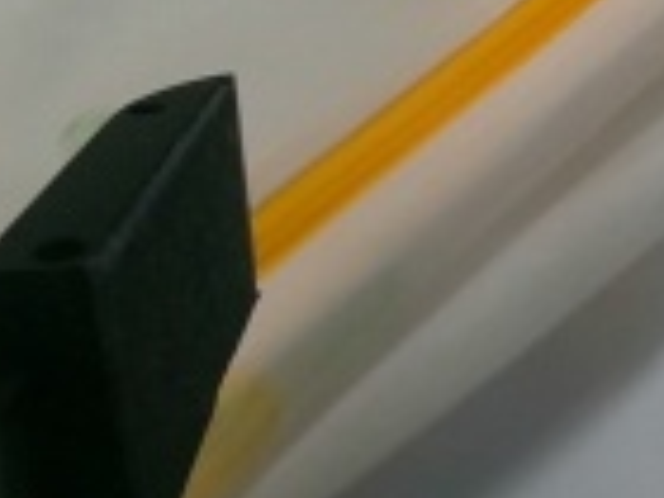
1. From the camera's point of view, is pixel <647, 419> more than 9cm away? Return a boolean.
True
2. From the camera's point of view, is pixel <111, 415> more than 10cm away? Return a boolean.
False
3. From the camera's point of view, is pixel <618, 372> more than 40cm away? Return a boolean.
False
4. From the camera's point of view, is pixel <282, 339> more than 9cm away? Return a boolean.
True
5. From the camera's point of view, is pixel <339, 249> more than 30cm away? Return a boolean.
False
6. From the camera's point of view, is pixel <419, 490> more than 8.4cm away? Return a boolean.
True
